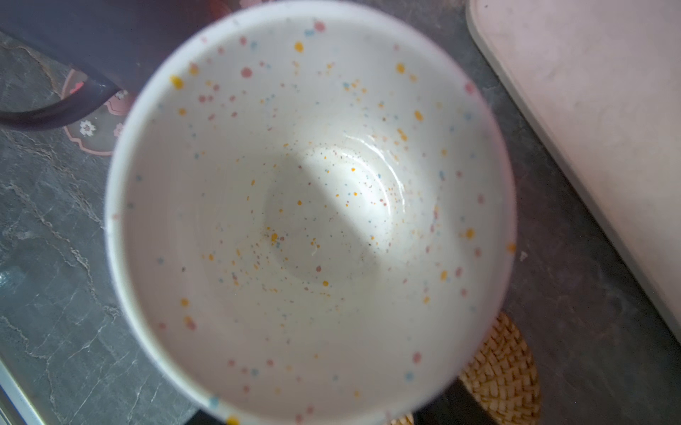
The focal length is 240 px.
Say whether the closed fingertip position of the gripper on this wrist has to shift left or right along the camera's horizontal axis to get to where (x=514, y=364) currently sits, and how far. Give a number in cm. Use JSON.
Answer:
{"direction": "right", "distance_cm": 10.7}

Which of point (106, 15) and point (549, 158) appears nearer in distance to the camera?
point (106, 15)

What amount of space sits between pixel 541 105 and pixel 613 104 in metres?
0.045

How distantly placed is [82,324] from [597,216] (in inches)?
12.99

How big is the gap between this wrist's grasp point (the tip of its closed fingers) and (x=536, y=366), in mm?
141

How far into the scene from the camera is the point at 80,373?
15.0 cm

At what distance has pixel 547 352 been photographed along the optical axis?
0.147 meters

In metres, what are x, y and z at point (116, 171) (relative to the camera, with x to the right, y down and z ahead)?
(-0.047, -0.007, 0.051)

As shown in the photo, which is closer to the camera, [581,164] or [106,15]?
[106,15]

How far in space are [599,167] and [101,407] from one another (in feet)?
1.120

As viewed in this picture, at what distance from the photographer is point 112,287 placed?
152 millimetres

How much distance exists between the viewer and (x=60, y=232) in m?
0.154

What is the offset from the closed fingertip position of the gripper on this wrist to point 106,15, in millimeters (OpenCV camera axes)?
(-91, -123, 2)

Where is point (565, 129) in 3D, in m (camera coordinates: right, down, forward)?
(0.144, -0.045, 0.150)

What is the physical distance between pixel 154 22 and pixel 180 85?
0.094 m

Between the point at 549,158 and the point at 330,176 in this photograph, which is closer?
the point at 330,176

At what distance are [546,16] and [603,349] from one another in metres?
0.200

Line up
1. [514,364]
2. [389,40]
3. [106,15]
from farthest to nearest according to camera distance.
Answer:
1. [514,364]
2. [106,15]
3. [389,40]

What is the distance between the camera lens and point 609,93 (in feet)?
0.495

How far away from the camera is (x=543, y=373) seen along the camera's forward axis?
147 mm

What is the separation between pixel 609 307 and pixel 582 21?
0.171 m

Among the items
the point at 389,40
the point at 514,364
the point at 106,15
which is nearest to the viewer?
the point at 389,40

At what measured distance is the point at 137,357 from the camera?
150 mm

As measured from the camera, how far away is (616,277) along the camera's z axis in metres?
0.149

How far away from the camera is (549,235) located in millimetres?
150

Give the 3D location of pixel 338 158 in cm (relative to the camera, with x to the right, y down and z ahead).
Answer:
(0.1, -2.2, 11.6)

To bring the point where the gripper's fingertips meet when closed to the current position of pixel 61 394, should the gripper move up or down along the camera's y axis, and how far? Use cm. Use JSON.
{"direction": "down", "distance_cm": 6.0}
